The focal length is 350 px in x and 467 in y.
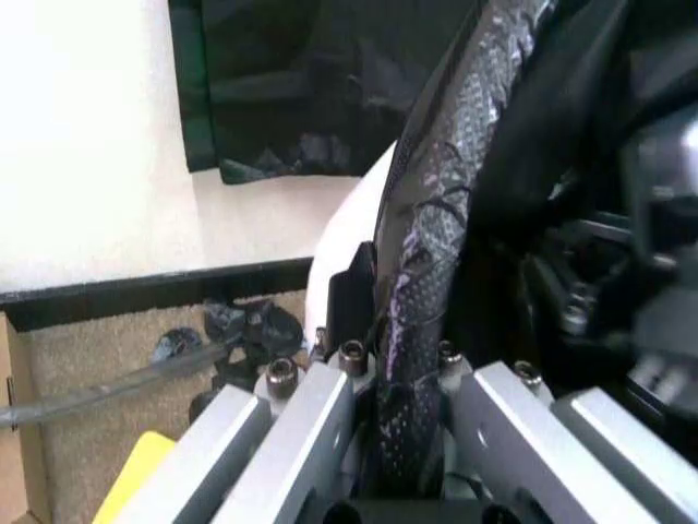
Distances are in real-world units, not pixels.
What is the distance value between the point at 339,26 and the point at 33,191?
0.33 metres

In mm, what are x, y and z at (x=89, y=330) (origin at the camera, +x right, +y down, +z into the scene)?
(-338, 62, 460)

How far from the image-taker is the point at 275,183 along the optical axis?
0.46 meters

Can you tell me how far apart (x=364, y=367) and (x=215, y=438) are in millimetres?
40

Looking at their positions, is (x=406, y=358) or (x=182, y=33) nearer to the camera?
(x=406, y=358)

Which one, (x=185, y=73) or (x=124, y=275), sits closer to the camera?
(x=185, y=73)

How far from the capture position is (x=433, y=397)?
8.2cm

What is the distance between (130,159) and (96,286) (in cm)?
15.4

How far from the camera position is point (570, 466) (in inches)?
2.38

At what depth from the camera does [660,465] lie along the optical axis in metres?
0.06

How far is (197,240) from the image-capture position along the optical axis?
46.4 cm

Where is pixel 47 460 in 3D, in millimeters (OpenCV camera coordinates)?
(-324, 156, 380)

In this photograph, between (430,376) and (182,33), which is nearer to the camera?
(430,376)

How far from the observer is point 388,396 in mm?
81

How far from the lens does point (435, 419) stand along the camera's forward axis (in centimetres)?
8.4

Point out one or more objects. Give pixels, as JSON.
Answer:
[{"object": "trash bin", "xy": [346, 224]}]

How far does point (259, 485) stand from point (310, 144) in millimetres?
349

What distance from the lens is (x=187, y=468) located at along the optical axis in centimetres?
6.5
